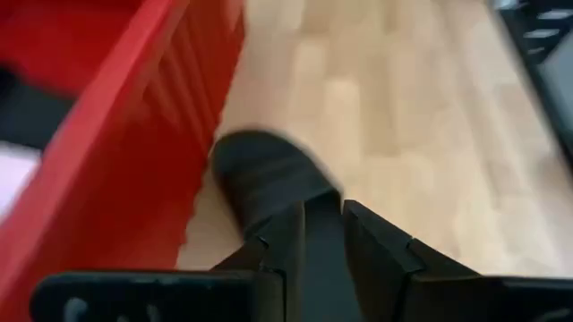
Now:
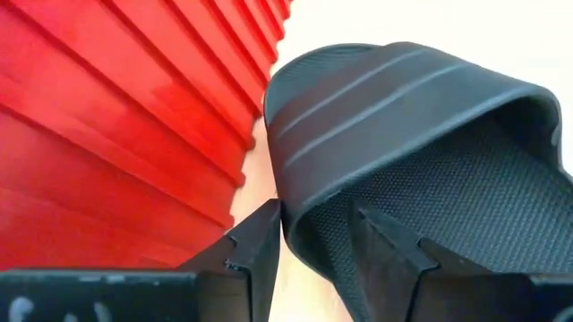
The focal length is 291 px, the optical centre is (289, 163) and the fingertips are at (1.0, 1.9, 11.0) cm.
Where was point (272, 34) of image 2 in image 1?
[218, 102]
